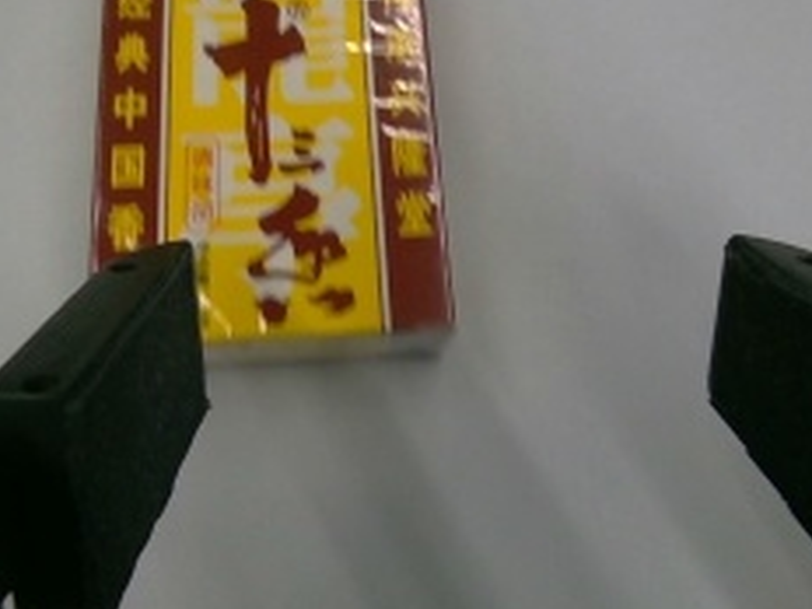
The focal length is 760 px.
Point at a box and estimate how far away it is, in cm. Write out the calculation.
Position in the image: (264, 96)
Edge pixels: (99, 85), (428, 85)
Apparent span = 428 - 99 = 329 px
True span ≈ 5.8 cm
Depth = focal length × true span / apparent span = 760 × 5.8 / 329 = 13.4 cm
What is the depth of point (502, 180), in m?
0.157
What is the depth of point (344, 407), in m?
0.142
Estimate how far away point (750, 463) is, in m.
0.143
